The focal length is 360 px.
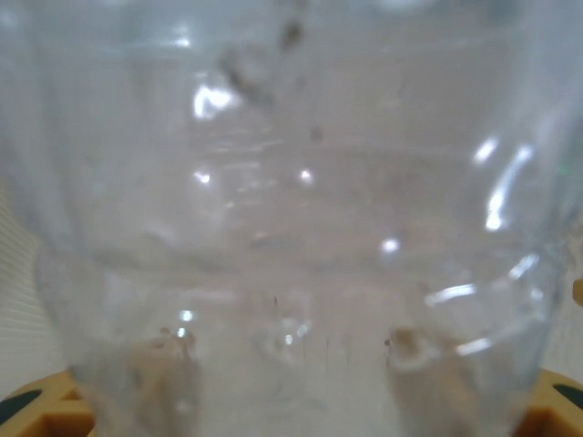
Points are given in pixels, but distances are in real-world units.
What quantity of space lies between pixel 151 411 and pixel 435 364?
0.054m

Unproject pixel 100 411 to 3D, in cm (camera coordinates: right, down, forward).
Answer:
(-3.2, 3.3, 6.0)

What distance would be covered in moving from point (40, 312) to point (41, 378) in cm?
6.2

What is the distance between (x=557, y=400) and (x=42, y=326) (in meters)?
0.419

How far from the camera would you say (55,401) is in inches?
2.40

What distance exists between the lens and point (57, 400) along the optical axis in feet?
0.201

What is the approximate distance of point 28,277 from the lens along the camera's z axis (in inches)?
14.29

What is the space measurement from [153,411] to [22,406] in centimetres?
2.2

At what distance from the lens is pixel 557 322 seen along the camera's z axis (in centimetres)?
45.4

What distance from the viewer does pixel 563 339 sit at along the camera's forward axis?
0.448 m

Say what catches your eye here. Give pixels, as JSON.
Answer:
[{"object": "clear bottle", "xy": [291, 200]}]

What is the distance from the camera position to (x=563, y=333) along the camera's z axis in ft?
1.478

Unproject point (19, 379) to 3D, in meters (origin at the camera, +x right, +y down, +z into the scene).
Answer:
(-0.250, 0.152, 0.328)

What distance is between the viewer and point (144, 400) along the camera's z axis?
0.198 feet

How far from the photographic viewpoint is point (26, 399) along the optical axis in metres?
0.062
